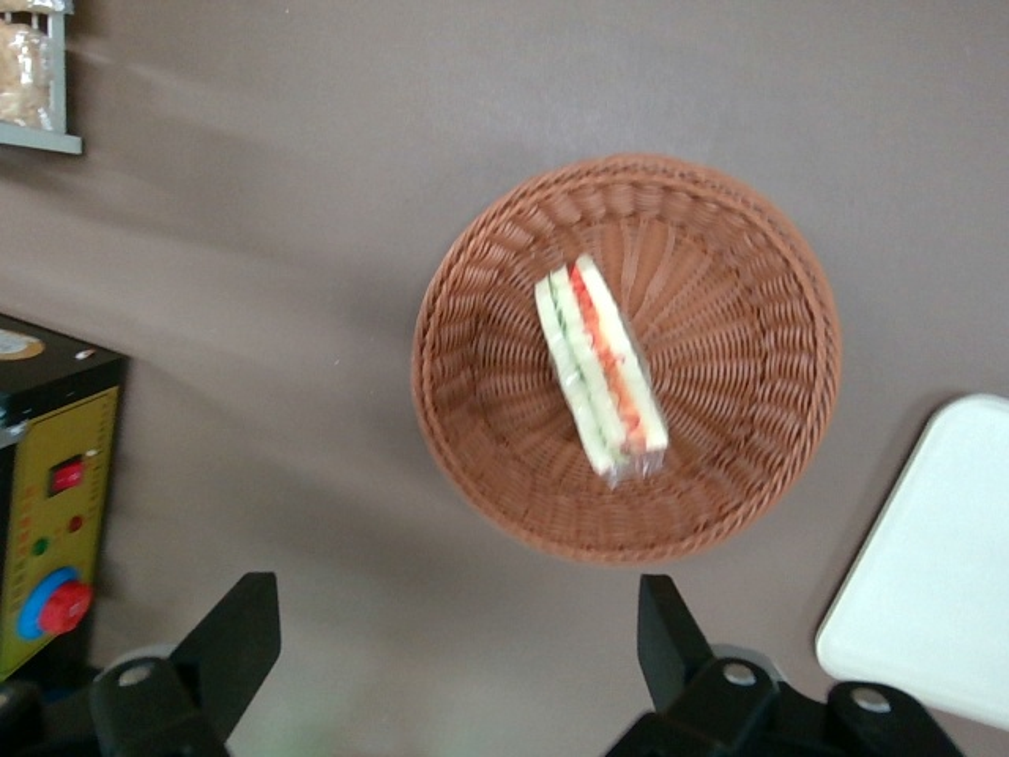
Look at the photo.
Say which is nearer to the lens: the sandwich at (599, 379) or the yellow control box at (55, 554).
The sandwich
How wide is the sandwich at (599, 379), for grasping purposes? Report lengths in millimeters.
53 mm
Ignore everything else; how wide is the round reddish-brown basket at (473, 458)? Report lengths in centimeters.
29.0 cm
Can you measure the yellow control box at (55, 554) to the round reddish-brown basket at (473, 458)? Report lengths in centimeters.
34.8 cm
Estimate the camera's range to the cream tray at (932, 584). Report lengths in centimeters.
50.5 cm
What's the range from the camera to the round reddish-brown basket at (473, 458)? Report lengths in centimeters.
47.0 cm
